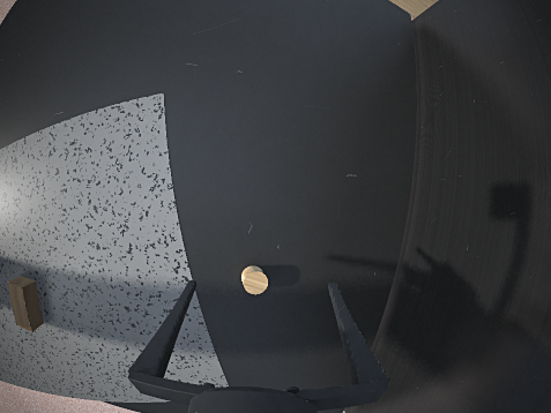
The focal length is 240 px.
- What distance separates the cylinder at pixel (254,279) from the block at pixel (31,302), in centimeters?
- 29.2 centimeters
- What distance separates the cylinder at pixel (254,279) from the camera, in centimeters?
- 23.0 centimeters
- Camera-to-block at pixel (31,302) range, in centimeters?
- 16.7 centimeters
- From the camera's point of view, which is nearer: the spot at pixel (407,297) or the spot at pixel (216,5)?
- The spot at pixel (216,5)
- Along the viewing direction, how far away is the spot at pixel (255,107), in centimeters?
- 24.6 centimeters
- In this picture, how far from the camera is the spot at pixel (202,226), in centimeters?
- 23.7 centimeters
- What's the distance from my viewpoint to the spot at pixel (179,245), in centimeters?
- 23.1 centimeters
